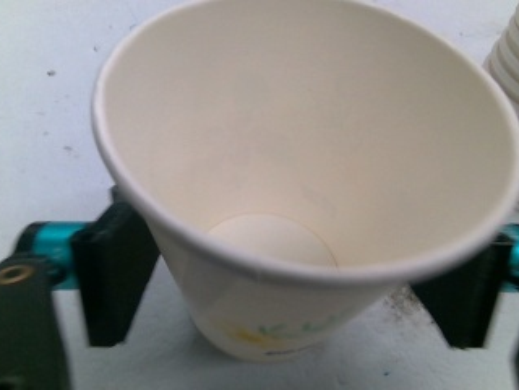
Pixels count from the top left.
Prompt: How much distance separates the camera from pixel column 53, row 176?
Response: I'd say 14.7 cm.

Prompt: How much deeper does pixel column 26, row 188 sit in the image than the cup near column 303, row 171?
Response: By about 3.2 cm.

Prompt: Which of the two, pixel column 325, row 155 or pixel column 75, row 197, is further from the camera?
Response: That would be pixel column 75, row 197.

